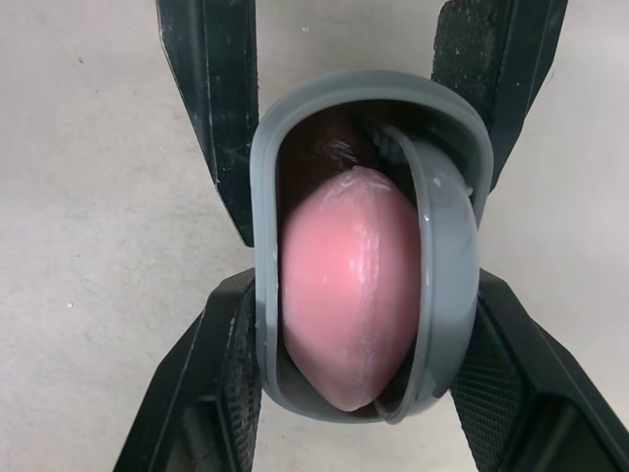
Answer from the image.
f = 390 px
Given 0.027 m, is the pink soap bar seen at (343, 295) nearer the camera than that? No.
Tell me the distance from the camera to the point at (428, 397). About 0.068 m.
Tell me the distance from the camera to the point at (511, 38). That's 0.068 m.
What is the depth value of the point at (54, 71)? Around 0.139 m.
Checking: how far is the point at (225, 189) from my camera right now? 0.071 m from the camera.
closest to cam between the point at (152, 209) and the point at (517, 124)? The nearer one is the point at (517, 124).
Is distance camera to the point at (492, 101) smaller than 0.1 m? Yes.
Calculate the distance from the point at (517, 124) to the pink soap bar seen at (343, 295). Just about 0.046 m.
